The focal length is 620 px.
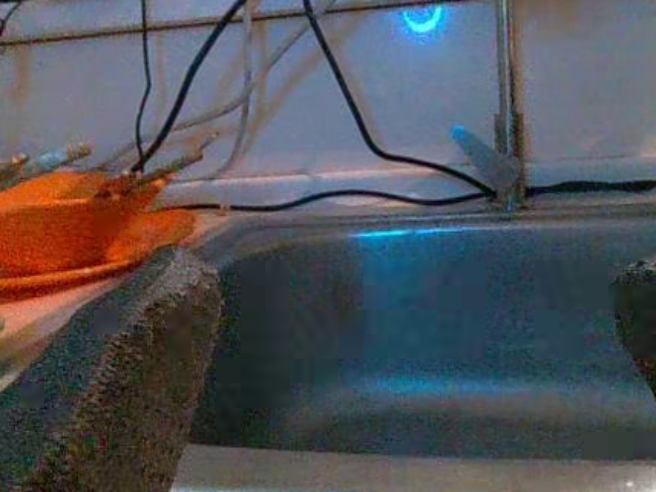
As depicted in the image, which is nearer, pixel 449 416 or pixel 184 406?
pixel 184 406

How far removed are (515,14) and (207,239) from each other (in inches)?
13.49

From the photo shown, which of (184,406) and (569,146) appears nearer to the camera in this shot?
(184,406)

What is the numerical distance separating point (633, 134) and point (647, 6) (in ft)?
0.362

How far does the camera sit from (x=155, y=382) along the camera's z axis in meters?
0.081

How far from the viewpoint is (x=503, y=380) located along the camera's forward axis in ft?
1.726

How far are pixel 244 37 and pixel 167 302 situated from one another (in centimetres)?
56.2

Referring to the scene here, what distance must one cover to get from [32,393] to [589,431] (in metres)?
0.496

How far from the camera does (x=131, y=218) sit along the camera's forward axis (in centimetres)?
49.5

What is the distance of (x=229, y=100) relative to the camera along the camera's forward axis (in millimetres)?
635

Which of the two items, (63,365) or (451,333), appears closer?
(63,365)

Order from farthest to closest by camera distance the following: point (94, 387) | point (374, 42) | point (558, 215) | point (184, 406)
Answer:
point (374, 42)
point (558, 215)
point (184, 406)
point (94, 387)

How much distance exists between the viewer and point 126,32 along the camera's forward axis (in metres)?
0.636

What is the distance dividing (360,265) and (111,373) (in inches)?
18.42

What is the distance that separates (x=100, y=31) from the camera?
2.098ft

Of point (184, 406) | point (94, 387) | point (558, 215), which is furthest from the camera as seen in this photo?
point (558, 215)

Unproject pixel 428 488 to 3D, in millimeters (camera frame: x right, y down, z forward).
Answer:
(30, 71, 181)

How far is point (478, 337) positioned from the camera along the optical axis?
52.6cm

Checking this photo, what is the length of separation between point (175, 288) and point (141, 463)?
0.92 inches

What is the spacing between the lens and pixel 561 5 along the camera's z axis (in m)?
0.521

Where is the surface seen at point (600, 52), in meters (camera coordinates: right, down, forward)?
(0.243, -0.173, 0.524)

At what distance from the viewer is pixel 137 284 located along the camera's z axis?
3.49 inches

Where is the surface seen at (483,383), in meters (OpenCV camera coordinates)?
(0.136, 0.120, 0.530)
